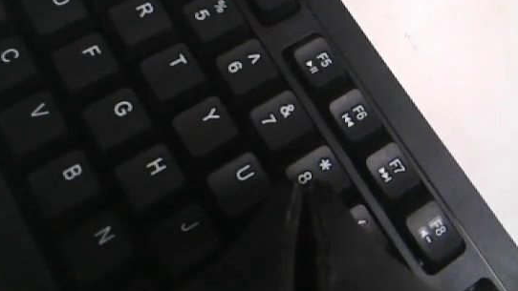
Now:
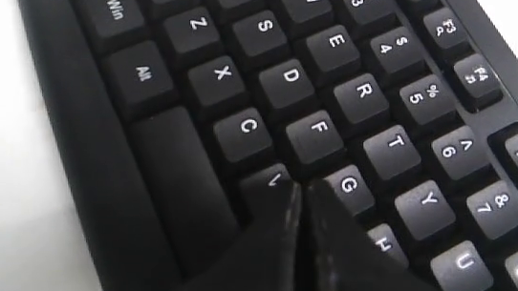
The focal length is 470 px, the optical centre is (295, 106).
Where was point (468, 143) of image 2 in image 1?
[256, 57]
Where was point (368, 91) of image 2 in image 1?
[149, 10]
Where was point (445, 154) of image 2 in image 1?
[231, 69]
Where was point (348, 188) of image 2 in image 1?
[122, 112]
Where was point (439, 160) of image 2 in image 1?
[224, 77]
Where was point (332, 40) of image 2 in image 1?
out of view
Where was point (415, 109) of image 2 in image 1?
[200, 25]
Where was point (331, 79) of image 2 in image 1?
[108, 1]
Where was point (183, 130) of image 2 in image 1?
out of view
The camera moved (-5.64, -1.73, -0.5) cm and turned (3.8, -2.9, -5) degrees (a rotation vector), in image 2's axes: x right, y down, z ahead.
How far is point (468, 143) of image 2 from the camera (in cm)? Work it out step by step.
In image 1: (256, 57)
Lens distortion: small
With the camera's turn undone = (256, 57) rotated by (-3.8, 2.9, 5) degrees = (283, 86)
Parallax in x = 283 - 468 = -185 px
Pixels from centre = 283 - 295 = -12 px
Depth = (focal length * move right - pixels from centre * move ahead) / parallax = (470 * (-5.64) - (-12) * (-0.5)) / (-185) = (-2650.8 - 6) / (-185) = -2656.8 / (-185) = 14.4 cm
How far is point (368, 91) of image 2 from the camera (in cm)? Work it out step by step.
In image 1: (149, 10)
Lens distortion: small
With the camera's turn undone = (149, 10) rotated by (-3.8, 2.9, 5) degrees = (184, 32)
Parallax in x = 184 - 368 = -184 px
Pixels from centre = 184 - 295 = -111 px
Depth = (focal length * move right - pixels from centre * move ahead) / parallax = (470 * (-5.64) - (-111) * (-0.5)) / (-184) = (-2650.8 - 55.5) / (-184) = -2706.3 / (-184) = 14.7 cm
